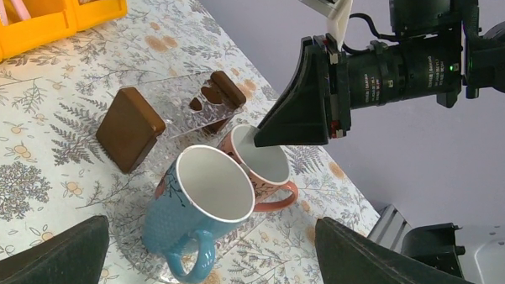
Not the length, the width: how wide is the blue mug at <222, 207>?
Answer:
Best guess: 2.9 in.
How long is the blue mug at <222, 207> please?
Answer:
My estimate is 4.4 in.
The blue mug at <222, 207> vs the orange mug at <261, 160>, which is nearer the lens?
Answer:
The blue mug is closer.
